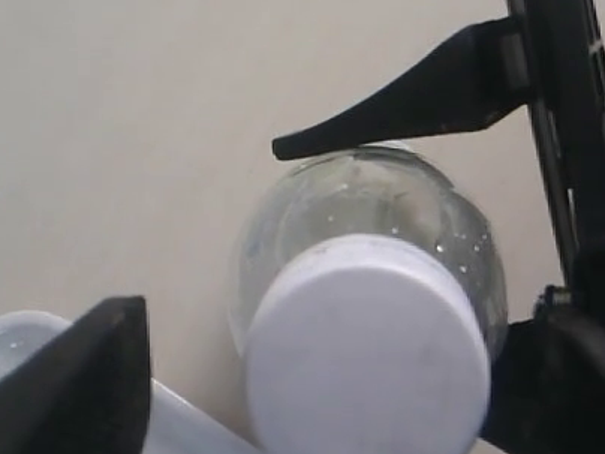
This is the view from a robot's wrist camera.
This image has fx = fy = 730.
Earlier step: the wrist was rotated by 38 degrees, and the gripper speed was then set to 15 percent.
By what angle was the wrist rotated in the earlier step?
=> 38 degrees
Find the distance between the surface at (572, 229) and the camera. Round it.
=> 7 inches or so.
What's the distance from my viewpoint to the surface at (439, 6)? Round it.
=> I'd say 14 inches.
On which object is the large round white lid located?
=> The white lid is on the clear, rounded container.
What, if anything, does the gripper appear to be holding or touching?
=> The gripper appears to be holding or touching a clear, rounded bottle with a white lid.
Depth-wise, which is further back, the spot located at (5, 340) or the white bottle cap located at (367, 366)?
=> The spot located at (5, 340).
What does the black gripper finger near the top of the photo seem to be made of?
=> Black plastic, it seems
